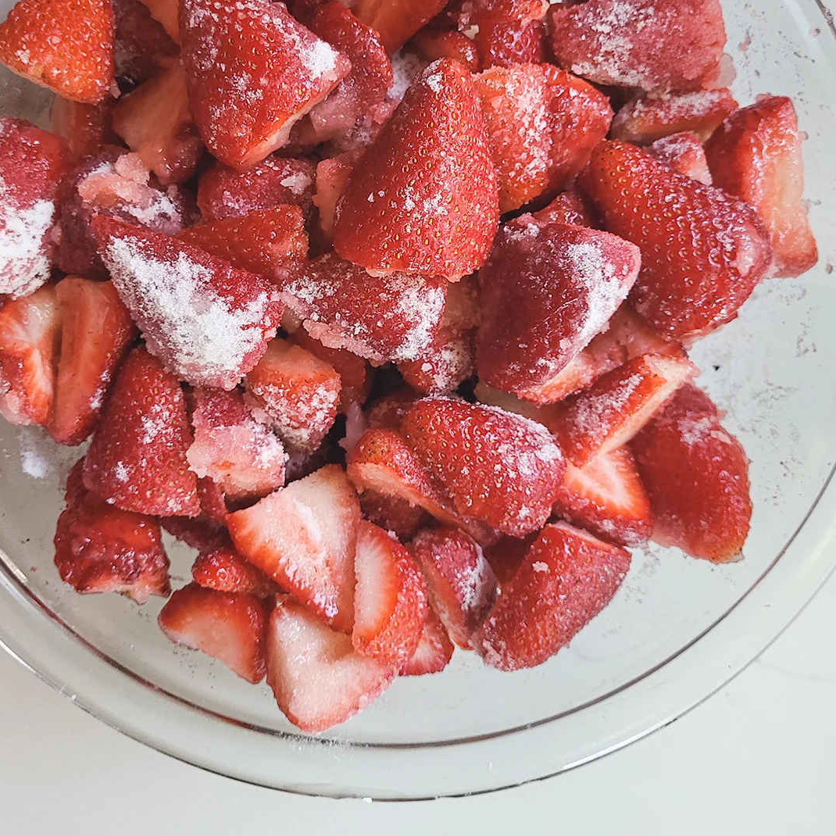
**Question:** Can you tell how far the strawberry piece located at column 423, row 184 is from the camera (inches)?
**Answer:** 9.8 in

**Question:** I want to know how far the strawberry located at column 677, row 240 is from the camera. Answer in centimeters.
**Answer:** 26.9 cm

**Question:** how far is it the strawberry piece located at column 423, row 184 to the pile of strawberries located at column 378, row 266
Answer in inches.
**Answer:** 0.7 in

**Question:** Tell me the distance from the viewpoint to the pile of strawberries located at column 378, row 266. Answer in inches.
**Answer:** 9.9 in

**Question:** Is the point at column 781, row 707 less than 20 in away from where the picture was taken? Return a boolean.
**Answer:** true

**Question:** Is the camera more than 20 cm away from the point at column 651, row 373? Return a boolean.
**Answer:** true

